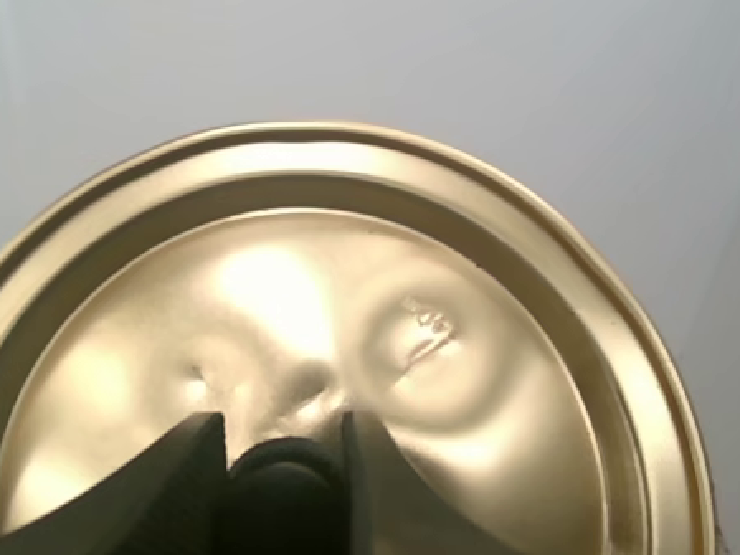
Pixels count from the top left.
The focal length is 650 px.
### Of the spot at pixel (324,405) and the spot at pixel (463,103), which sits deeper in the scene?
the spot at pixel (463,103)

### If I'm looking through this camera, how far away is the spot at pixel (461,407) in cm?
about 14.3 cm

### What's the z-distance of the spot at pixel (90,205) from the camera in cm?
about 14.3 cm

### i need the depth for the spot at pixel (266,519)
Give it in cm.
about 11.5 cm

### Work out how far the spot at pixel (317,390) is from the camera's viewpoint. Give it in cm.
about 14.4 cm

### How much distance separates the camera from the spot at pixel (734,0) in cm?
about 52.1 cm

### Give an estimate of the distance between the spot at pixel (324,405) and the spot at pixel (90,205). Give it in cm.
about 6.9 cm

